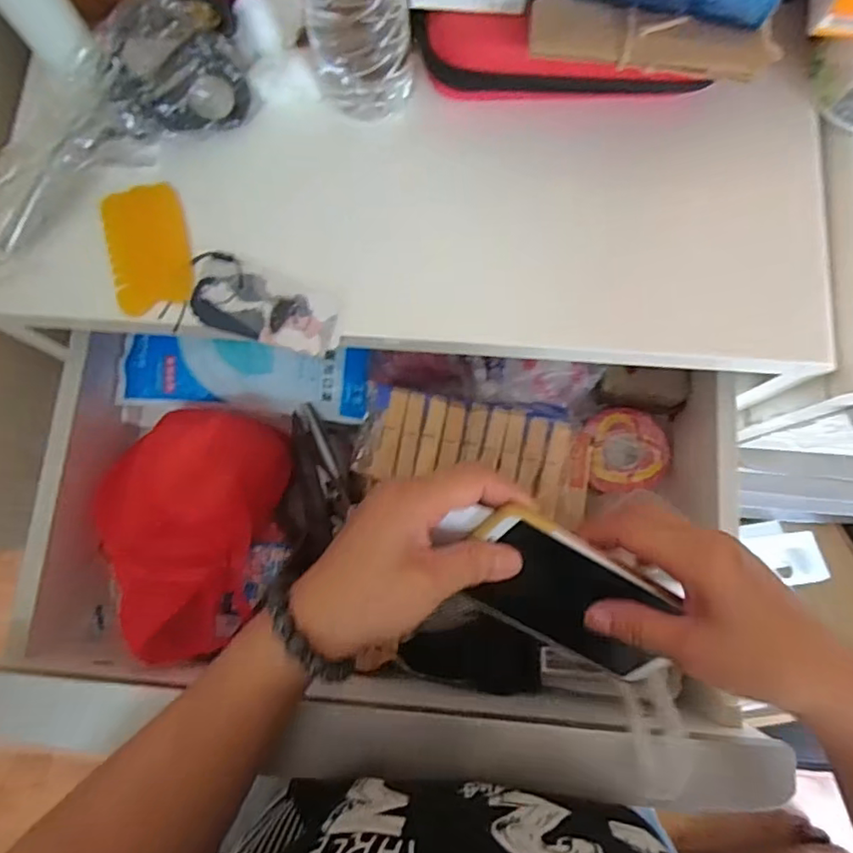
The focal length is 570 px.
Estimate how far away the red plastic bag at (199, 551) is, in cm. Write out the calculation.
Edge pixels: (191, 408), (191, 660)
Real size: about 19.3 cm
Apparent size = 660 - 408 = 252 px
Depth = focal length * real size / apparent size = 570 * 19.3 / 252 = 43.7 cm
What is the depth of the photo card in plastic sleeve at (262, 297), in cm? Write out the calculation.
Edge pixels: (192, 285), (337, 321)
Real size: about 10.0 cm
Apparent size = sqrt((337 - 192)^2 + (321 - 285)^2) = 149 px
Depth = focal length * real size / apparent size = 570 * 10.0 / 149 = 38.3 cm
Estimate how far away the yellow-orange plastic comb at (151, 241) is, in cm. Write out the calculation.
Edge pixels: (137, 185), (160, 306)
Real size: about 8.3 cm
Apparent size = sqrt((160 - 137)^2 + (306 - 185)^2) = 123 px
Depth = focal length * real size / apparent size = 570 * 8.3 / 123 = 38.5 cm
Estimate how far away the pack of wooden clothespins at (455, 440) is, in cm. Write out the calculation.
Edge pixels: (362, 438), (588, 489)
Real size: about 17.6 cm
Apparent size = sqrt((588 - 362)^2 + (489 - 438)^2) = 232 px
Depth = focal length * real size / apparent size = 570 * 17.6 / 232 = 43.2 cm
